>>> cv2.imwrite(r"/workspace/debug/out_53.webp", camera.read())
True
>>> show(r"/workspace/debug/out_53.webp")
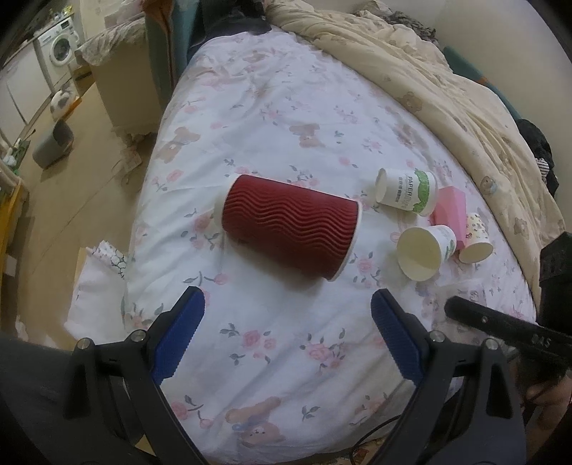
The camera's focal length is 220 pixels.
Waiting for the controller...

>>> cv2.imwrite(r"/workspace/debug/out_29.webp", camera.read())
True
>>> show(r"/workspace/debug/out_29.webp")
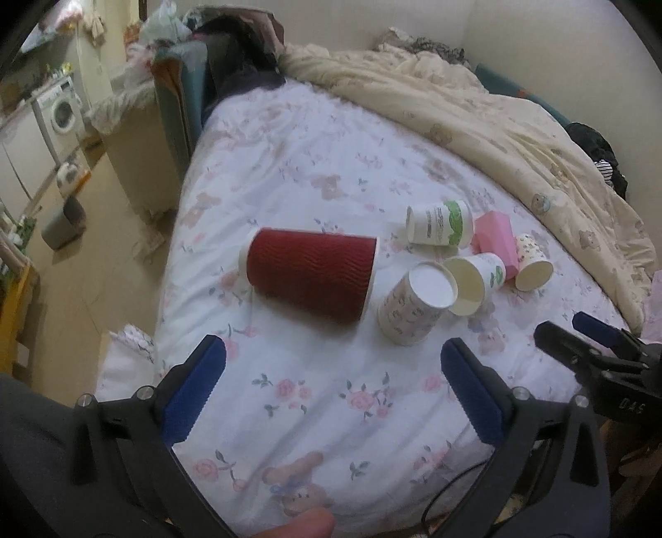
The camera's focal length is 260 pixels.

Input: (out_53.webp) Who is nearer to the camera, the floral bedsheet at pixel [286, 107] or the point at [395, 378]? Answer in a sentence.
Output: The point at [395, 378] is the nearer one.
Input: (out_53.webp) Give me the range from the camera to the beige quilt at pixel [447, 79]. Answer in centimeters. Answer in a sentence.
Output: I'd estimate 58 centimetres.
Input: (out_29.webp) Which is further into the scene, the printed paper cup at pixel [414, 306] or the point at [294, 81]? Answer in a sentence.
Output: The point at [294, 81], it's more distant.
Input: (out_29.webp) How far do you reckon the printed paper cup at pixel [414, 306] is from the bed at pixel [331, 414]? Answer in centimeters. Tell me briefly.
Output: About 12 centimetres apart.
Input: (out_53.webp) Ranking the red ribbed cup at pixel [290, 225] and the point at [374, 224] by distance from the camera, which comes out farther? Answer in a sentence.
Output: The point at [374, 224] sits farther back.
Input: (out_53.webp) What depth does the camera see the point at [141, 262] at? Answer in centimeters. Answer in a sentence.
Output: The depth is 18 centimetres.
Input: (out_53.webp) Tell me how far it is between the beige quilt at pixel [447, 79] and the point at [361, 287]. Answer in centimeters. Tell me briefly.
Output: Just about 98 centimetres.
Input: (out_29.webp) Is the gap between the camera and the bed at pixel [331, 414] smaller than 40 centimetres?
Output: yes
